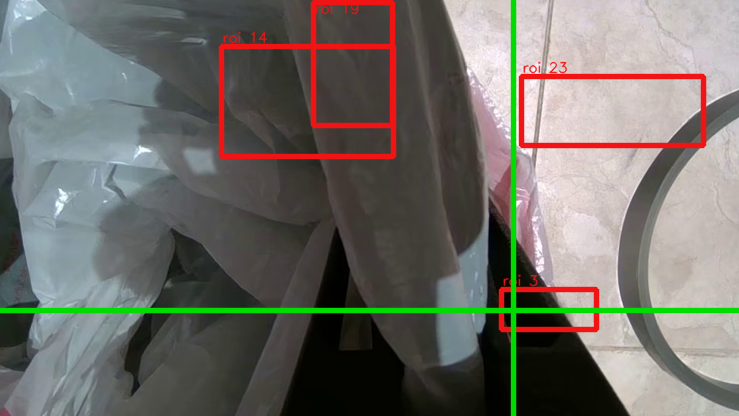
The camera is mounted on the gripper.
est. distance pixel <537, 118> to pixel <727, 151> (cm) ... 12.2
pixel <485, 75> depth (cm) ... 29.8
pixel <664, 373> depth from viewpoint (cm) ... 33.0
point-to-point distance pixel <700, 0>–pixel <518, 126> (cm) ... 13.3
